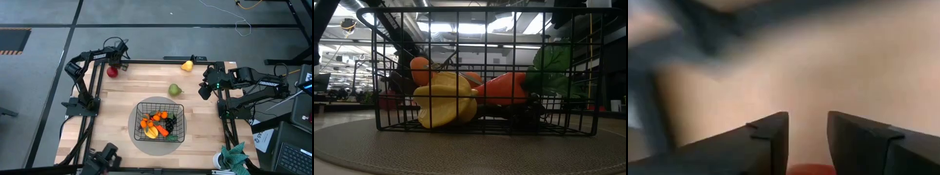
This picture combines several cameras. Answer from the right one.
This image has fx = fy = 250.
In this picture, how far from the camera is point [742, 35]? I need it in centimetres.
Depth: 14.7 cm.

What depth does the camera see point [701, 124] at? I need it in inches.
Around 6.5 in.

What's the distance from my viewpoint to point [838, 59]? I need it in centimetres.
It's about 12.9 cm away.

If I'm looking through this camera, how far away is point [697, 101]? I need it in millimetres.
Maybe 164 mm.

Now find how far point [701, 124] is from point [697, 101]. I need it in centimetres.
About 1.5 cm, straight-line.

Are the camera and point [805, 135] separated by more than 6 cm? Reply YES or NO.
YES

